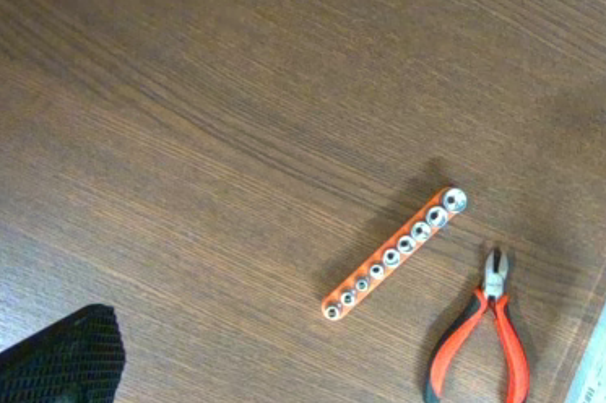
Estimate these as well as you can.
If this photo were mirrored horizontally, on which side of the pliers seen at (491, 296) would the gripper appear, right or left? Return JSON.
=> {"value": "right"}
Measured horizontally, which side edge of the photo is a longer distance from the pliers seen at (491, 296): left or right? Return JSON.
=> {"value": "left"}
